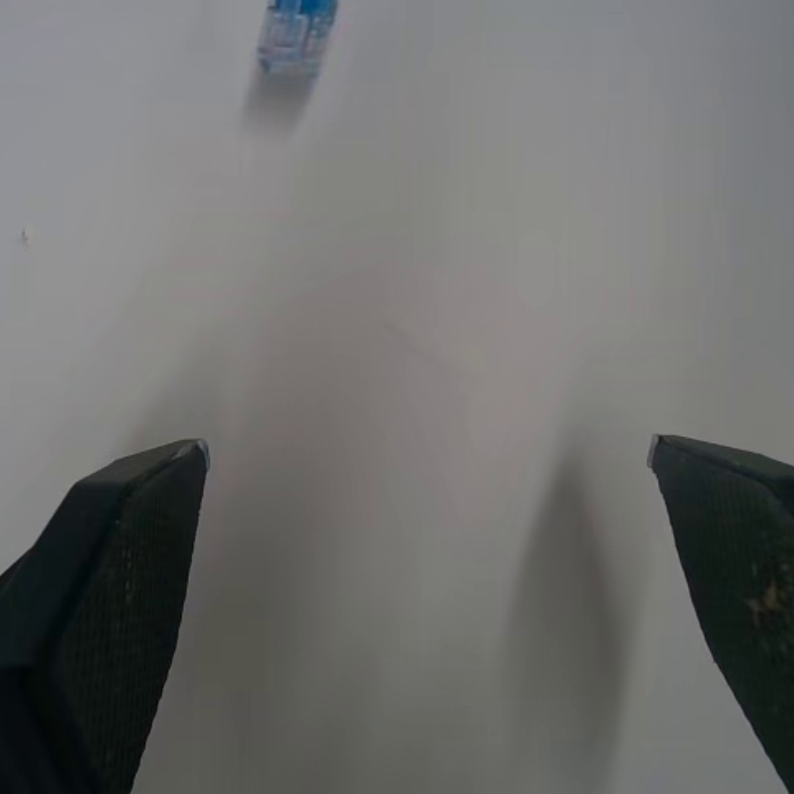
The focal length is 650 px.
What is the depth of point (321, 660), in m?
0.106
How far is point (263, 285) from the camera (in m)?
0.132
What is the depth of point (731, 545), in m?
0.079
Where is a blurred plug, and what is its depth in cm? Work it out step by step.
Pixel: (296, 35)
Opposite edges: (264, 27), (327, 43)
Span in pixels = sqrt((327 - 264)^2 + (43 - 27)^2) = 65 px
Real span ≈ 1.5 cm
Distance from the camera = focal length * real span / span in pixels = 650 * 1.5 / 65 = 15.0 cm
